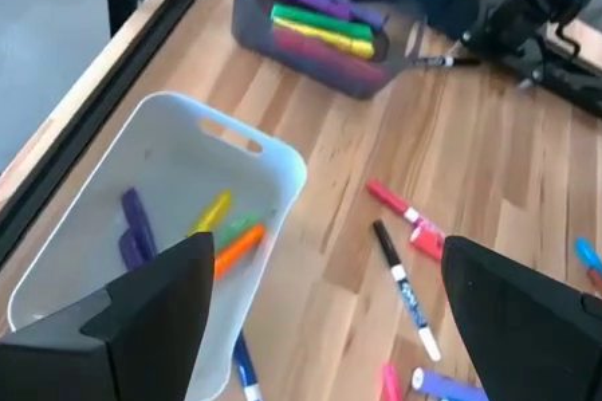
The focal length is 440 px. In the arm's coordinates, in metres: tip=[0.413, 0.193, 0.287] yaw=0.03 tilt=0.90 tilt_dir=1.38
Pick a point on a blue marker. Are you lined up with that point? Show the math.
Blue marker: pixel (248, 388)
Where the gripper would land, going straight down: (227, 370)
Gap right in the image ≈ 0.021 m
Gap up in the image ≈ -0.010 m
Image right, in the arm's axes = (cos(yaw), sin(yaw)) = (cos(0.03), sin(0.03)) = (1.000, 0.030)
Image up, in the arm's axes = (-sin(yaw), cos(yaw)) = (-0.030, 1.000)
Move = gap right × image right + gap up × image up = 0.021 × (1.000, 0.030) + (-0.010) × (-0.030, 1.000) = (0.021, -0.009) m
New position = tip + move = (0.413, 0.193) + (0.021, -0.009) = (0.434, 0.184) m
Length of the move = √(0.021² + (-0.009)²) = 0.023 m
Lined up (within 0.02 m)? 0.023 ≥ 0.02, so no
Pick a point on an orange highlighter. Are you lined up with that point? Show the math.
Orange highlighter: pixel (231, 254)
Where the gripper would land, going straight down: (227, 370)
Gap right in the image ≈ -0.002 m
Gap up in the image ≈ 0.092 m
Image right, in the arm's axes = (cos(yaw), sin(yaw)) = (cos(0.03), sin(0.03)) = (1.000, 0.030)
Image up, in the arm's axes = (-sin(yaw), cos(yaw)) = (-0.030, 1.000)
Move = gap right × image right + gap up × image up = -0.002 × (1.000, 0.030) + 0.092 × (-0.030, 1.000) = (-0.005, 0.092) m
New position = tip + move = (0.413, 0.193) + (-0.005, 0.092) = (0.408, 0.285) m
Length of the move = √((-0.005)² + 0.092²) = 0.092 m
Lined up (within 0.02 m)? 0.092 ≥ 0.02, so no
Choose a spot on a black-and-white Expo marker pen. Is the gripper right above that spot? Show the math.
Black-and-white Expo marker pen: pixel (397, 271)
Where the gripper would land, going straight down: (227, 370)
Gap right in the image ≈ 0.156 m
Gap up in the image ≈ 0.092 m
Image right, in the arm's axes = (cos(yaw), sin(yaw)) = (cos(0.03), sin(0.03)) = (1.000, 0.030)
Image up, in the arm's axes = (-sin(yaw), cos(yaw)) = (-0.030, 1.000)
Move = gap right × image right + gap up × image up = 0.156 × (1.000, 0.030) + 0.092 × (-0.030, 1.000) = (0.153, 0.097) m
New position = tip + move = (0.413, 0.193) + (0.153, 0.097) = (0.566, 0.290) m
Length of the move = √(0.153² + 0.097²) = 0.181 m
Lined up (within 0.02 m)? 0.181 ≥ 0.02, so no
